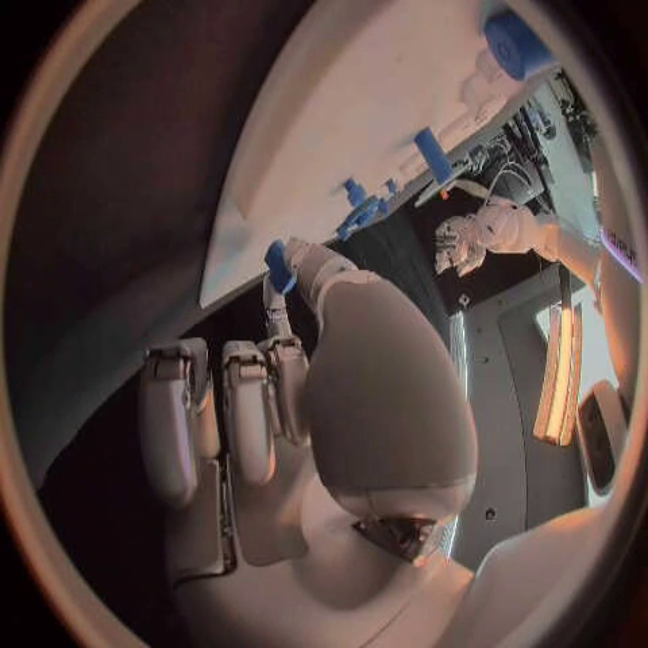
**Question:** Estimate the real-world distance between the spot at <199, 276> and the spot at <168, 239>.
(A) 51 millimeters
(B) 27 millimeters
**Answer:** A

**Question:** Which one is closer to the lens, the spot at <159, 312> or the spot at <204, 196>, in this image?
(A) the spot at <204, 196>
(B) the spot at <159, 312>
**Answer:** A

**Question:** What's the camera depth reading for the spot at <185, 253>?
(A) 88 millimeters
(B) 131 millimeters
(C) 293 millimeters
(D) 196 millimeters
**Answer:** A

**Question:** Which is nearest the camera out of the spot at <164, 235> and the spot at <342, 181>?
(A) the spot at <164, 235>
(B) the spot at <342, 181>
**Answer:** A

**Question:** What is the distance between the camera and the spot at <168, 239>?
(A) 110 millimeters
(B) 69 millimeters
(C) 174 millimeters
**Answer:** B

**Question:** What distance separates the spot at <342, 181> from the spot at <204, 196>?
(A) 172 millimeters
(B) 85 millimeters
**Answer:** B

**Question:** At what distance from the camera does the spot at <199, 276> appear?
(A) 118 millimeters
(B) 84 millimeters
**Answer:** A

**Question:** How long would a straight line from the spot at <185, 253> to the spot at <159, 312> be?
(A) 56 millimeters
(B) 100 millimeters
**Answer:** A

